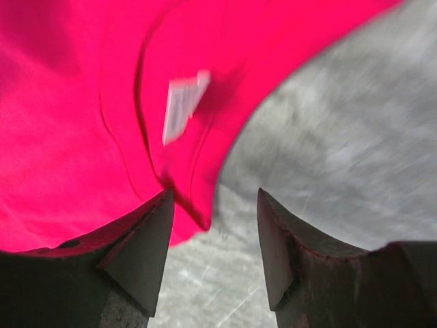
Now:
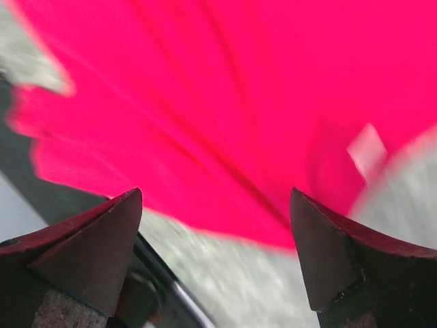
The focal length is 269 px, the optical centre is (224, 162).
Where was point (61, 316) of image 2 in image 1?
on the gripper
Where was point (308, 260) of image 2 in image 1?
on the gripper
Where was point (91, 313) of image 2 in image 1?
on the gripper
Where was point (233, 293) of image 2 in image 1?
out of view
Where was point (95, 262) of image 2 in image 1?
on the gripper
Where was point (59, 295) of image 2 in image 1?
on the gripper
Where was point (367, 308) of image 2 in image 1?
on the gripper
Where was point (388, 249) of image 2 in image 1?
on the gripper
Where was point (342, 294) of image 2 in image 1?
on the gripper
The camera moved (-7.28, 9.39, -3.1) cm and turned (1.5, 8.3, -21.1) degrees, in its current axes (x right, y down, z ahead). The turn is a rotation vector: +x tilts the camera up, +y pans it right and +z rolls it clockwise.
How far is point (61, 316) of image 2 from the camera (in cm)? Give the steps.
Match in image 1: it moves with the camera, so can't triangulate
Depth by eye ≈ 7.9 cm
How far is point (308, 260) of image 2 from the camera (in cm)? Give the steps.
Match in image 1: it moves with the camera, so can't triangulate
Depth by eye ≈ 11.5 cm
